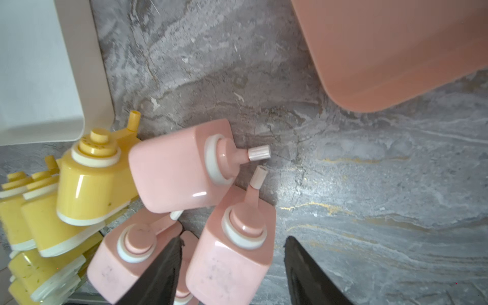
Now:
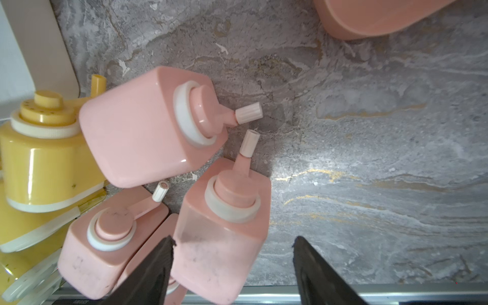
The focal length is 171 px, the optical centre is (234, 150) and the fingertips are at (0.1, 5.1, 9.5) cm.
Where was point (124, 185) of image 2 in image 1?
[157, 211]
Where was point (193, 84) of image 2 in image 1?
[220, 136]
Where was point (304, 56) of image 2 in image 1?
[307, 109]
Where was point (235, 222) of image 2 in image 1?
[246, 249]
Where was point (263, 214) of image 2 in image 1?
[269, 242]
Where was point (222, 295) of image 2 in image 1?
out of view
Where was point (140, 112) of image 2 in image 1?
[179, 159]
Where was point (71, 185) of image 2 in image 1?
[107, 204]
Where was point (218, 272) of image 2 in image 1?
[230, 290]
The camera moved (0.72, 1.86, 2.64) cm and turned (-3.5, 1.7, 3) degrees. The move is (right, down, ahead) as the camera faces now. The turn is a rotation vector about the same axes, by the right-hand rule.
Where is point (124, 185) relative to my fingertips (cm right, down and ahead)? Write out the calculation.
Same point in image 1: (157, 211)
Lens distortion: small
With the camera's turn undone = (157, 211) rotated by (3.5, -1.7, -3) degrees = (155, 204)
Shift in x = 155 - 124 = 31 px
Pixels from centre = 155 - 234 = -79 px
Depth = (focal length × move right - pixels from centre × move ahead) / shift = (171 × 0.72 - (-79) × 2.64) / 31 = (123.12 - (-208.56)) / 31 = 331.68 / 31 = 10.7 cm
Right of the camera ≈ -6.9 cm
Down from the camera ≈ 2.0 cm
Offset = (right, down, depth) - fingertips = (-6.9, 2.0, 10.7) - (0.1, 5.1, 9.5) = (-7.0, -3.1, 1.2) cm
Would the fingertips close on that exact spot? no
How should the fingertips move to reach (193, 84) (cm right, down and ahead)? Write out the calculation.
Same point in image 1: (220, 136)
Lens distortion: small
With the camera's turn undone = (220, 136) rotated by (3.5, -1.7, -3) degrees = (214, 126)
Shift in y = 126 - 84 = 42 px
Pixels from centre = 126 - 150 = -24 px
Depth = (focal length × move down - pixels from centre × move ahead) / shift = (171 × 1.86 - (-24) × 2.64) / 42 = (318.06 - (-63.36)) / 42 = 381.42 / 42 = 9.1 cm
Right of the camera ≈ -2.2 cm
Down from the camera ≈ -3.3 cm
Offset = (right, down, depth) - fingertips = (-2.2, -3.3, 9.1) - (0.1, 5.1, 9.5) = (-2.3, -8.4, -0.4) cm
Would the fingertips close on that exact spot? no
